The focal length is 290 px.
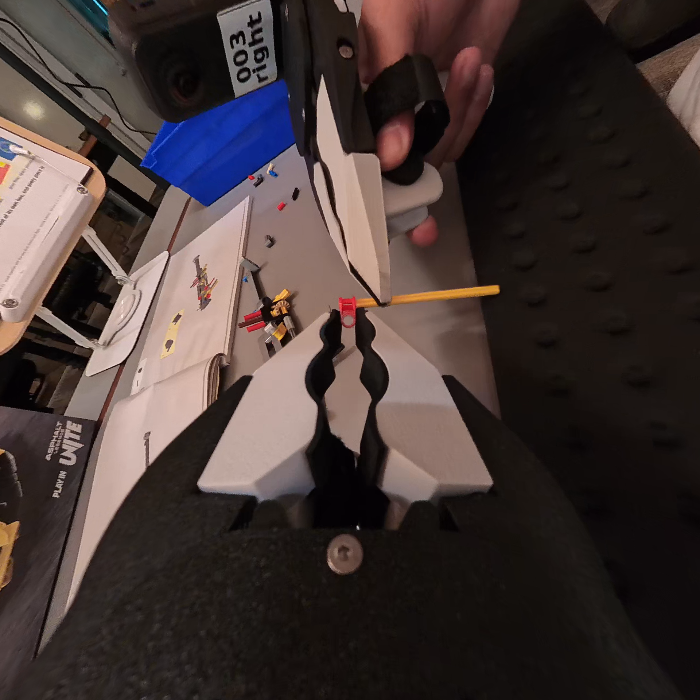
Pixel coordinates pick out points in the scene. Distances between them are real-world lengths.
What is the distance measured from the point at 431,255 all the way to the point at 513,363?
0.104 metres

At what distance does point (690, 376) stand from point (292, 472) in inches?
5.36

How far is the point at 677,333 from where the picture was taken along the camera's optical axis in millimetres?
107

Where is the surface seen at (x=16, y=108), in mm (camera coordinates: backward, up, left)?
(-3129, 2570, 3552)

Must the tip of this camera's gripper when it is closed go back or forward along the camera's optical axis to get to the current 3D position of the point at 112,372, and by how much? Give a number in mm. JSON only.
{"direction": "forward", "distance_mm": 306}

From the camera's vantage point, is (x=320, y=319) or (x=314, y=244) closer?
(x=320, y=319)

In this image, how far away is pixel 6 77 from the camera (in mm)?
3078

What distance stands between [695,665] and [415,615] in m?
0.102

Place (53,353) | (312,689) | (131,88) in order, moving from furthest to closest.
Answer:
(131,88) > (53,353) > (312,689)

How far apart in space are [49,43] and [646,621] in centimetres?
611.2

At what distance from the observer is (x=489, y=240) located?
0.169 m

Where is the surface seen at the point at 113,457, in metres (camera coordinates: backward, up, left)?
(-0.320, -0.118, 0.258)

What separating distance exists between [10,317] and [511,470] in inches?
20.13

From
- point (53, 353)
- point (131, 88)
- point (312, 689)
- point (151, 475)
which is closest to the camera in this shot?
point (312, 689)

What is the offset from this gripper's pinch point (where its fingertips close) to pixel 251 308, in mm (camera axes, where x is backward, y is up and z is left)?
(-160, 30, 105)

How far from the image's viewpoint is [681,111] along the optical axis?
0.150 m

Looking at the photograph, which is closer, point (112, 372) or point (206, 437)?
point (206, 437)

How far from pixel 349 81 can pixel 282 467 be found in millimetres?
146

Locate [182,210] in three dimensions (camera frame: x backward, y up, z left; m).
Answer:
(-0.604, 0.287, 0.344)

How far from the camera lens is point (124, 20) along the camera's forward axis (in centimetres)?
12.8

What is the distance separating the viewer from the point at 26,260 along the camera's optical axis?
1.200 feet

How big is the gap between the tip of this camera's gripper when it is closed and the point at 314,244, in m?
0.172

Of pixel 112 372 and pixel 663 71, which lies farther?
pixel 112 372

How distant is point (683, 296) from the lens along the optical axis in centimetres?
11.0

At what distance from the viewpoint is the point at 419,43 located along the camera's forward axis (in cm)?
14.0

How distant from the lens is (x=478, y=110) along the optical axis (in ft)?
0.547

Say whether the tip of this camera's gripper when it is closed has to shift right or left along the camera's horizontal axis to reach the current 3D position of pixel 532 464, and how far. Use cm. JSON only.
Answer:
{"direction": "right", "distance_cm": 4.3}
